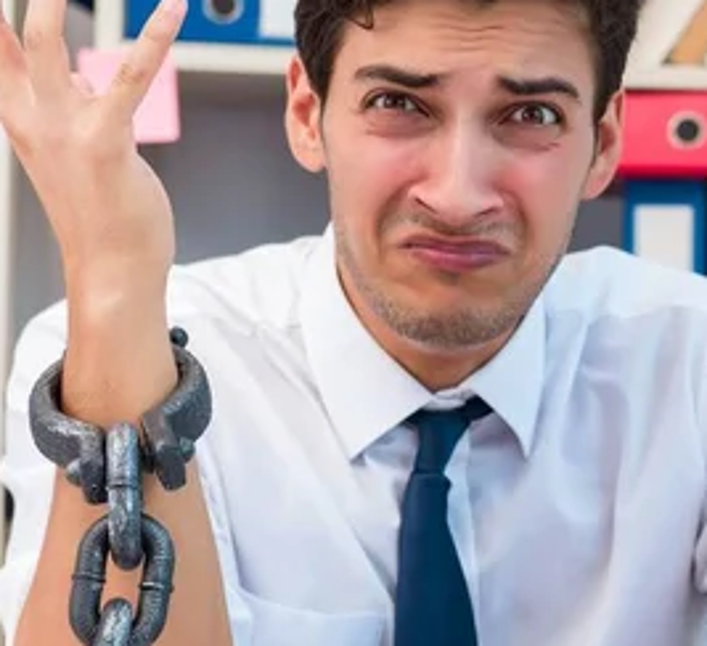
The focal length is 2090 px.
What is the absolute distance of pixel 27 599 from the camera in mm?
1317

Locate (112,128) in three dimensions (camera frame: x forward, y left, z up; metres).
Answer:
(1.15, 0.13, 0.11)

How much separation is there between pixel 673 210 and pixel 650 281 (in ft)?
1.54

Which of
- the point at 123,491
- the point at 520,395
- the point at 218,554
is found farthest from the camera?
the point at 520,395

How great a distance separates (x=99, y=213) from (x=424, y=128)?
477mm

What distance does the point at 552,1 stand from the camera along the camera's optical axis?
1.60 metres

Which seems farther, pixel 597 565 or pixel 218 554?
pixel 597 565

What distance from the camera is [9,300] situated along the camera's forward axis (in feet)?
7.36

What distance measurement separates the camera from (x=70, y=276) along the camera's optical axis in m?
1.18

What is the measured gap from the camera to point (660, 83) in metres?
2.25

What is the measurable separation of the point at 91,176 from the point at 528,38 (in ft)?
1.73

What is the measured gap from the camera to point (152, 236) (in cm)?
118

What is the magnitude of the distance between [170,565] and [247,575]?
0.58 metres

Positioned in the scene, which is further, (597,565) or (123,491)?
(597,565)

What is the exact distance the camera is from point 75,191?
116 centimetres

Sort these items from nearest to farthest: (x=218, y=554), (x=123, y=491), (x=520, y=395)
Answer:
(x=123, y=491) < (x=218, y=554) < (x=520, y=395)

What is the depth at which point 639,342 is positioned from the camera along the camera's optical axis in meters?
1.73

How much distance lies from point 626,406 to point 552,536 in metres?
0.13

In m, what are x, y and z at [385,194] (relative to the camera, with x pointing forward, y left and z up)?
(1.58, -0.02, 0.10)

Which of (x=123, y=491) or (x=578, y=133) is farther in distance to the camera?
(x=578, y=133)

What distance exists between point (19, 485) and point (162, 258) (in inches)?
13.3

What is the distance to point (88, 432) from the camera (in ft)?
3.43

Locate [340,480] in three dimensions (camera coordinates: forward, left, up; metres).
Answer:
(1.60, 0.01, -0.12)
